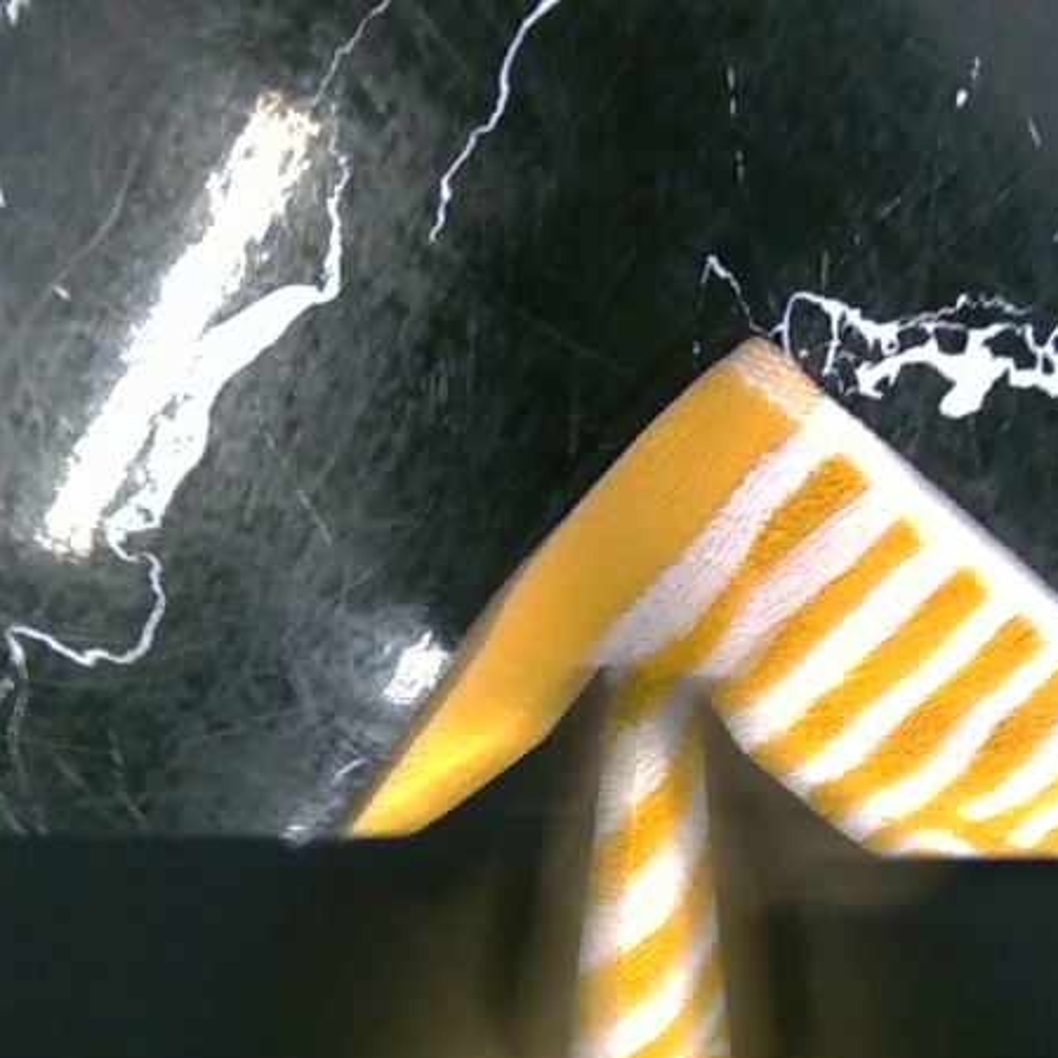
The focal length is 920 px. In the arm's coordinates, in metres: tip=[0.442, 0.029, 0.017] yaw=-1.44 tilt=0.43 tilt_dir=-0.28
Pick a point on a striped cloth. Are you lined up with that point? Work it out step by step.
Striped cloth: at (844, 545)
Where the gripper would land: (641, 676)
Error right in the picture ≈ 0.031 m
Error up in the picture ≈ 0.025 m
Picture right, in the arm's axes = (cos(yaw), sin(yaw)) = (cos(-1.44), sin(-1.44)) = (0.130, -0.991)
Picture up, in the arm's axes = (-sin(yaw), cos(yaw)) = (0.991, 0.130)
Move = error right · picture right + error up · picture up = 0.031 · (0.130, -0.991) + 0.025 · (0.991, 0.130) = (0.029, -0.027) m
Target = tip + move = (0.442, 0.029) + (0.029, -0.027) = (0.471, 0.002) m
Length of the move = √(0.029² + (-0.027)²) = 0.040 m
Lined up (within 0.02 m)? 0.040 ≥ 0.02, so no
